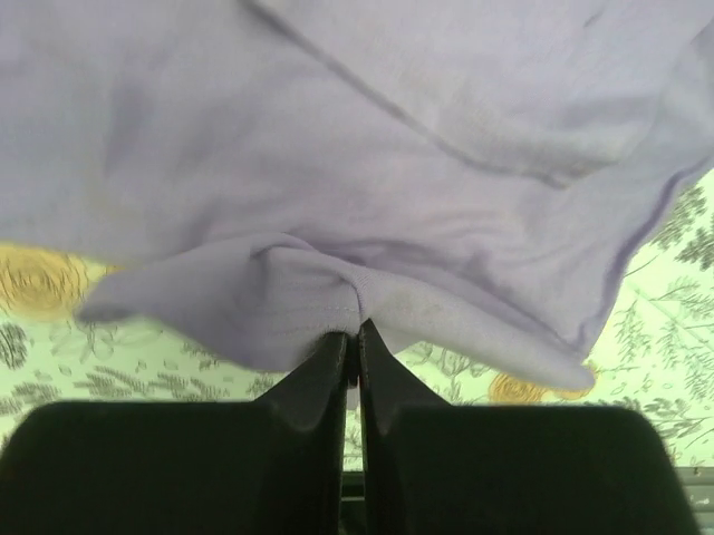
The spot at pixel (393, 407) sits 0.077 m from the camera.
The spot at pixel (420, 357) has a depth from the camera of 0.244 m.
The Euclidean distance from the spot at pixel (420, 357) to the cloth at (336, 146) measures 0.123 m.
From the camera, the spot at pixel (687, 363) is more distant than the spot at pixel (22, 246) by 0.103 m.
